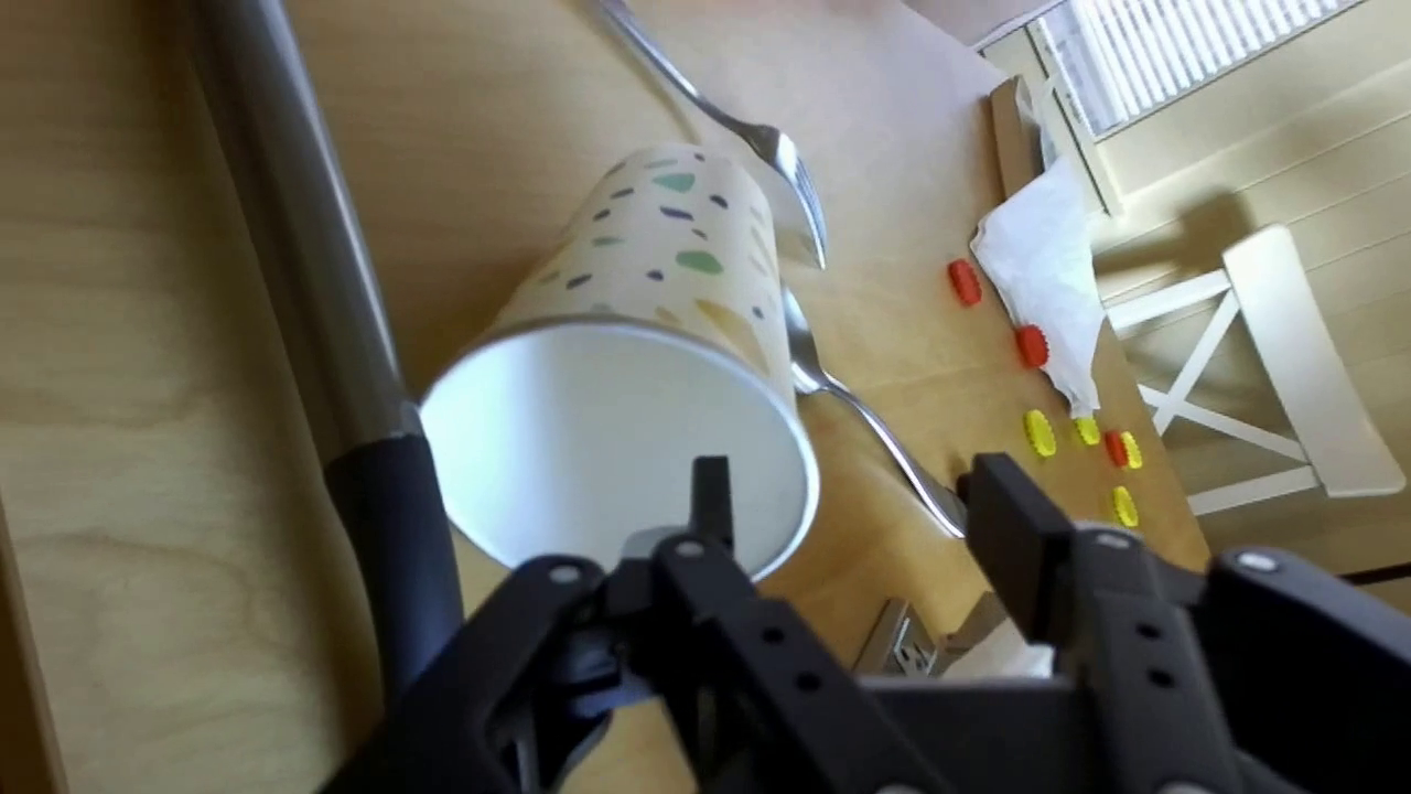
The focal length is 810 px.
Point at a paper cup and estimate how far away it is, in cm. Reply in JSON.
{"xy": [620, 378], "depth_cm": 14.9}
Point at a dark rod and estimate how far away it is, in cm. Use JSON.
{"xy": [281, 158], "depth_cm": 16.6}
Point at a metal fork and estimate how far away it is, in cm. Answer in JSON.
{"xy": [766, 139], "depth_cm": 34.9}
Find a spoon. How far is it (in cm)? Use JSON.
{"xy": [816, 382], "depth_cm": 32.2}
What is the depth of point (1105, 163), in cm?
148.0
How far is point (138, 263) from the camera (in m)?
0.161
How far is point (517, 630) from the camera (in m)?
0.104
